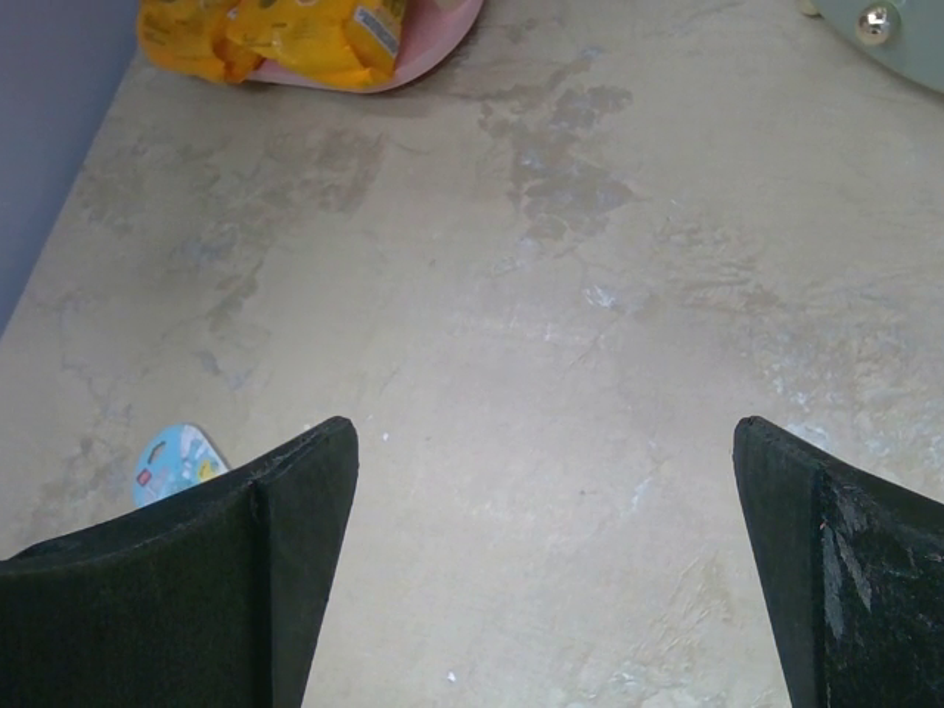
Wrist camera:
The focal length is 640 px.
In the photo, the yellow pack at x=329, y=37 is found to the left of the gripper.
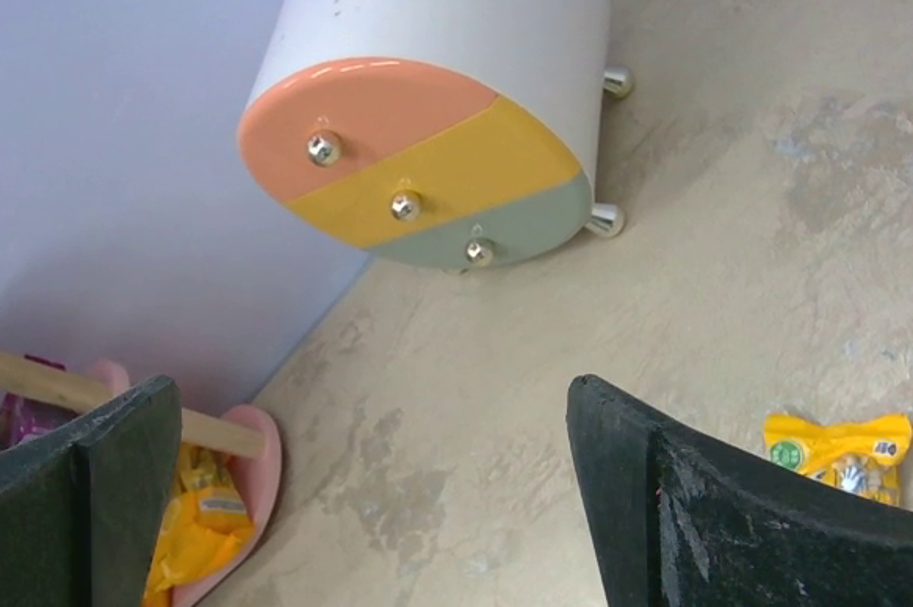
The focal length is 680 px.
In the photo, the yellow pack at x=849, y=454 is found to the right of the gripper.
